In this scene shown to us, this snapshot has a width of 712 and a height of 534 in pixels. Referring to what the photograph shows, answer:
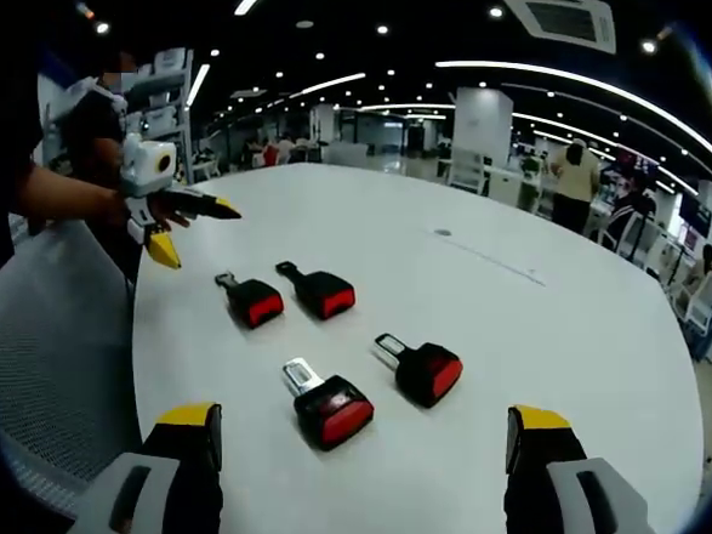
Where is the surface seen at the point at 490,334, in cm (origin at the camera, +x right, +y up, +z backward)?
(16.6, -8.0, -27.8)

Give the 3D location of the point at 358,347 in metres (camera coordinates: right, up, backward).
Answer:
(0.003, -0.085, -0.262)

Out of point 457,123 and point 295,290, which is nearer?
point 295,290

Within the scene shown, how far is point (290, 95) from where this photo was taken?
18.041 feet

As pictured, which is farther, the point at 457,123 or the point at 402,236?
the point at 457,123

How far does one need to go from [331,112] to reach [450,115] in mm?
2939

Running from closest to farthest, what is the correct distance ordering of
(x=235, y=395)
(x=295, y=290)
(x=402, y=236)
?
(x=235, y=395) → (x=295, y=290) → (x=402, y=236)

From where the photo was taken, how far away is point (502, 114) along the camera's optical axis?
401.7cm

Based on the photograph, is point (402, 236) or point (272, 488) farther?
point (402, 236)

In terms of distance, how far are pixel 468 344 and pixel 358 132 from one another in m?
6.455

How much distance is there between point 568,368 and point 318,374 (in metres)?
0.298

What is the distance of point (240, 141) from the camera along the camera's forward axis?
5483mm

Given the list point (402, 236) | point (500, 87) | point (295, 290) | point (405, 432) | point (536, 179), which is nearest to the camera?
point (405, 432)

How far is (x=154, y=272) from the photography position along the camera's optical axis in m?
0.390

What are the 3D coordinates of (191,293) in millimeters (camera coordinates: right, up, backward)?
(-254, -36, -337)

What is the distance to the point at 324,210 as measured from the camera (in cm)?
69.6

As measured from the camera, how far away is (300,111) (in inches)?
226.67

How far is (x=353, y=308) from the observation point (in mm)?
319

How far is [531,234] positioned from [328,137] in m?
6.093

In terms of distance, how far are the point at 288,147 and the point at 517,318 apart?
547.2 cm

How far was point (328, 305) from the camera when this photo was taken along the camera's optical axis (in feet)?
0.945

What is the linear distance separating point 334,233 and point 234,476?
472mm

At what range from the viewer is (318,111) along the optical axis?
18.783ft
